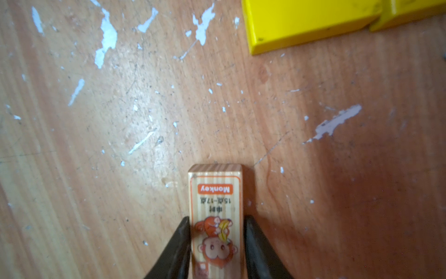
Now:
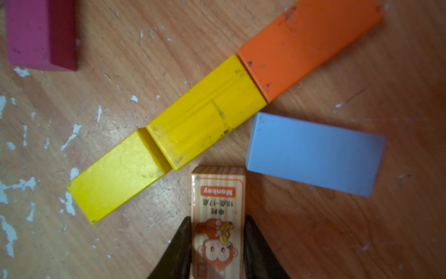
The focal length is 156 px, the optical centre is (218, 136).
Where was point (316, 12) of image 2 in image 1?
out of view
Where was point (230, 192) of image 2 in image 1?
moved
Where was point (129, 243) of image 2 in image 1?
[250, 104]
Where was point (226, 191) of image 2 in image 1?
moved
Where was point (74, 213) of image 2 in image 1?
[197, 44]
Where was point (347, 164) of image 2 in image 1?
out of view
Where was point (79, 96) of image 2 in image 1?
out of view
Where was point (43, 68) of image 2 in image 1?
out of view
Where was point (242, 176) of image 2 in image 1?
moved
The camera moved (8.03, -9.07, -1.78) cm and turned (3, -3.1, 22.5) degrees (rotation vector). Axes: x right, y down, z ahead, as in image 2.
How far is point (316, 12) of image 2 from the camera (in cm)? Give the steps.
Match in image 1: out of view, so can't triangulate
Depth ≈ 7.1 cm
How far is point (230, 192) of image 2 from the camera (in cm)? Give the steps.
Match in image 1: it moved, so can't triangulate
Depth ≈ 8.1 cm
